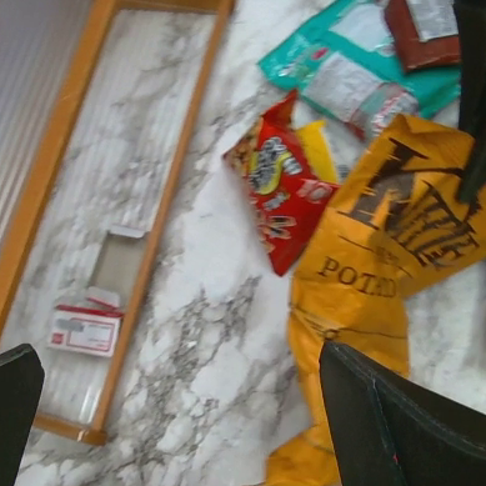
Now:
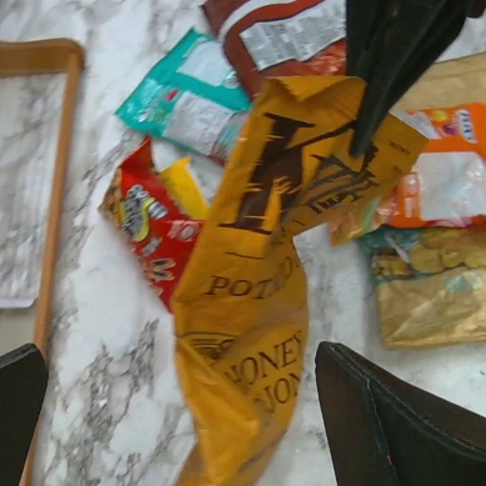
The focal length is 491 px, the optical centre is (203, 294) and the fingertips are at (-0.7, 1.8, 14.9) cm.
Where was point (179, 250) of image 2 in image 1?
[304, 211]
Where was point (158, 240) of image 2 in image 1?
[284, 196]
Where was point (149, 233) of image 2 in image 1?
[277, 187]
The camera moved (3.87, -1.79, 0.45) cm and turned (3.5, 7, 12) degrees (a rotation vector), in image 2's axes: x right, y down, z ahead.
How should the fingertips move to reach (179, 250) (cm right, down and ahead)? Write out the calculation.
Match in image 1: (304, 211)
Lens distortion: small
Without the rotation = (304, 211) rotated by (-3.5, -7, -12) degrees = (227, 230)
Disparity in x = 227 - 179 = 48 px
Pixels from centre = 227 - 203 = 24 px
Depth = (focal length * move right - pixels from centre * move ahead) / disparity = (491 * 3.87 - 24 * 0.45) / 48 = (1900.17 - 10.8) / 48 = 1889.37 / 48 = 39.4 cm
Right of the camera = (x - centre x) * depth / focal length = (179 - 203) * 39.4 / 491 = -1.9 cm
Down from the camera = (y - centre y) * depth / focal length = (250 - 294) * 39.4 / 491 = -3.5 cm
Offset = (right, down, depth) - fingertips = (-1.9, -3.5, 39.4) - (-0.7, 1.8, 14.9) = (-1.2, -5.3, 24.5) cm
Between the fingers? no
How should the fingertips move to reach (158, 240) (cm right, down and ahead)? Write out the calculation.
Match in image 1: (284, 196)
Lens distortion: small
Without the rotation = (284, 196) rotated by (-3.5, -7, -12) degrees = (205, 219)
Disparity in x = 205 - 158 = 47 px
Pixels from centre = 205 - 203 = 2 px
Depth = (focal length * move right - pixels from centre * move ahead) / disparity = (491 * 3.87 - 2 * 0.45) / 47 = (1900.17 - 0.9) / 47 = 1899.27 / 47 = 40.4 cm
Right of the camera = (x - centre x) * depth / focal length = (158 - 203) * 40.4 / 491 = -3.7 cm
Down from the camera = (y - centre y) * depth / focal length = (240 - 294) * 40.4 / 491 = -4.4 cm
Offset = (right, down, depth) - fingertips = (-3.7, -4.4, 40.4) - (-0.7, 1.8, 14.9) = (-3.0, -6.2, 25.5) cm
Between the fingers? no
